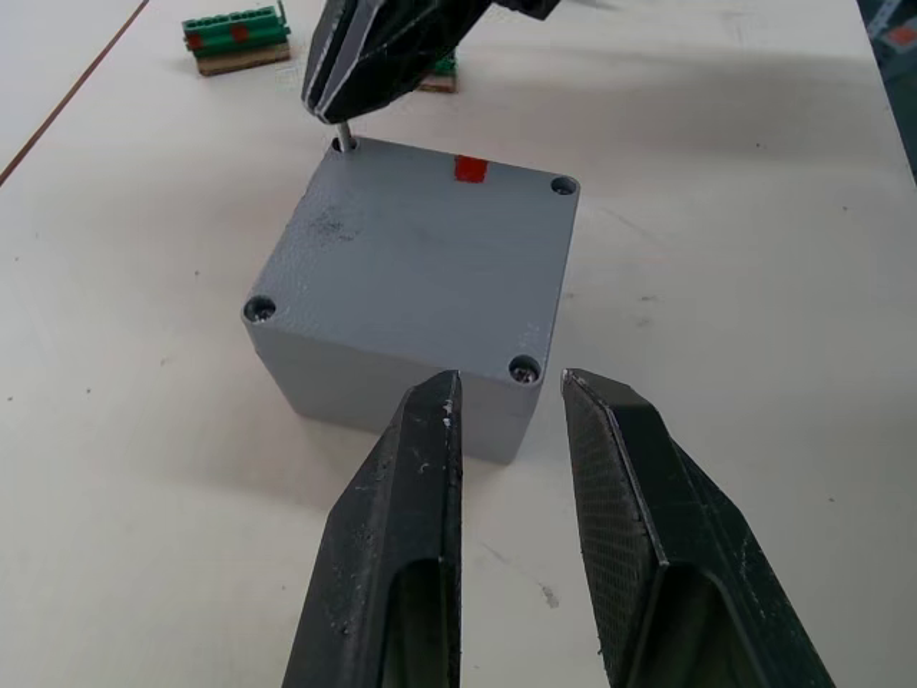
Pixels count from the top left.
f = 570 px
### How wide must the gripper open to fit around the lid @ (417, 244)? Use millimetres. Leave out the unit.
74

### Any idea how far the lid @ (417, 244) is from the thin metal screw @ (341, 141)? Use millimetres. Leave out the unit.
44

